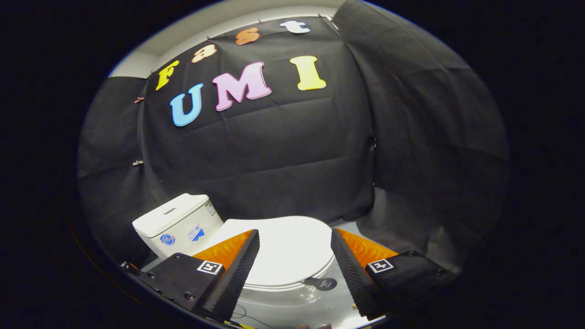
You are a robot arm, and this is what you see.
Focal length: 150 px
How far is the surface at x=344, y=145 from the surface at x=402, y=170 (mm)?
about 400 millimetres

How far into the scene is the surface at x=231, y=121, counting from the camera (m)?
about 0.811 metres

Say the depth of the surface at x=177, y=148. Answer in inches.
about 32.8 inches

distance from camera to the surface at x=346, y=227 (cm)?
about 109.7 centimetres

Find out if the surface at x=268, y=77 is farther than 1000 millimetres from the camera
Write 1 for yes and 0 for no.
0

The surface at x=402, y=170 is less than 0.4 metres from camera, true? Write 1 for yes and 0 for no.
0

